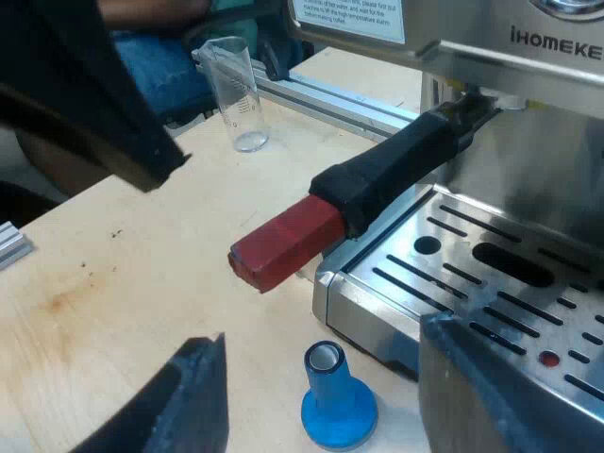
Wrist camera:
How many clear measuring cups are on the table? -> Just one
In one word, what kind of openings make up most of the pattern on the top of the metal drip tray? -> Slots
Give the depth of the wooden table near 142,255 relative to the camera. In centimeters, please. -> 55 cm
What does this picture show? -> A metal espresso machine with a black handle that has a red end stands on a light tabletop, with a blue round-based object and a clear measuring cup nearby and dark gripper parts at the edges.
